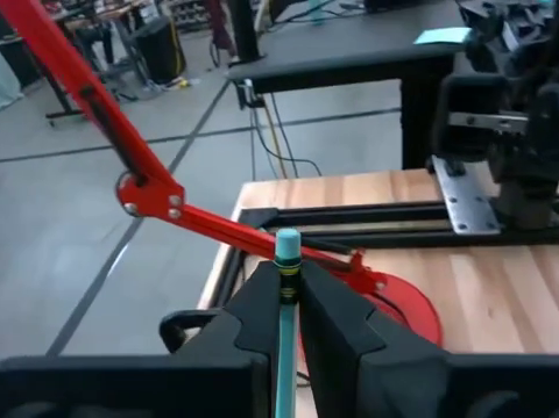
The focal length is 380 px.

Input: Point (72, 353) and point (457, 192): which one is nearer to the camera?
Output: Point (457, 192).
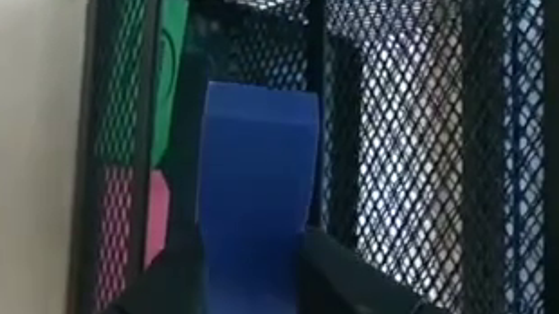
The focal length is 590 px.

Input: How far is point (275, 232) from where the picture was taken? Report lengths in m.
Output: 0.10 metres.
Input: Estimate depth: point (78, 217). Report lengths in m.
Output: 0.15 metres.
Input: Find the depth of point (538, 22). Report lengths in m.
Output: 0.12 metres.
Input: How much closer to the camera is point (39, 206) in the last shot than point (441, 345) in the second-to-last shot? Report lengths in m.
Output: 0.24 metres.
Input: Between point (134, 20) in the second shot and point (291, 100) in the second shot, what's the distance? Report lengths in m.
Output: 0.05 metres.
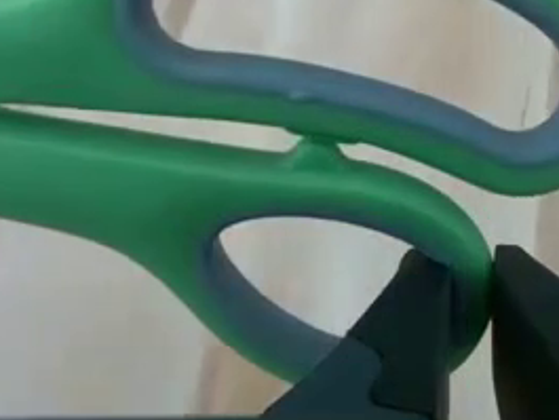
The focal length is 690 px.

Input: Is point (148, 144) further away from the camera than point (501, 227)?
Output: No.
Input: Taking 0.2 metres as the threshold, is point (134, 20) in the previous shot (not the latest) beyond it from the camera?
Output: No.
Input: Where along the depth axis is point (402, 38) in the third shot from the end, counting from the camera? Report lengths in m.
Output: 0.71 metres.
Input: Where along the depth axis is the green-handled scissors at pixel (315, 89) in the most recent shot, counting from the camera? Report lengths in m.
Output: 0.09 metres.
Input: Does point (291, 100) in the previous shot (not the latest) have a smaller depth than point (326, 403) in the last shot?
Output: No.
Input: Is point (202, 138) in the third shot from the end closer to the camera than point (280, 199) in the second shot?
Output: No.
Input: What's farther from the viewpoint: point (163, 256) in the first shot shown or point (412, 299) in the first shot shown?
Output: Point (163, 256) in the first shot shown.
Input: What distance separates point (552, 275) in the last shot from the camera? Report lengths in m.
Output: 0.09 metres.
